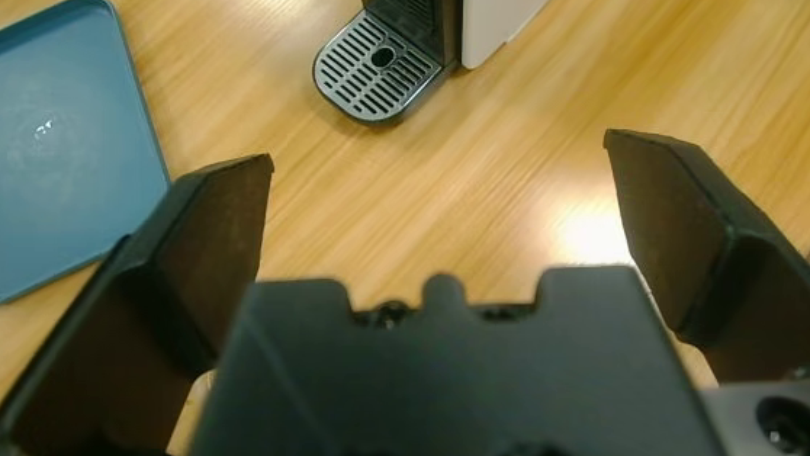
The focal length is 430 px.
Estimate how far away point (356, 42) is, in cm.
33.2
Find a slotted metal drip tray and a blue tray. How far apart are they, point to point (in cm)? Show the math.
Slotted metal drip tray: at (370, 71), depth ≈ 32.7 cm
Blue tray: at (64, 169), depth ≈ 33.5 cm
Offset across the image ≈ 25.3 cm
Depth offset = 33.5 − 32.7 = 0.8 cm
Distance = √(offset across the image² + depth offset²) = √(25.3² + 0.8²) = 25.3 cm
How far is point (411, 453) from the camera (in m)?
0.041
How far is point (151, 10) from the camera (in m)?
0.380
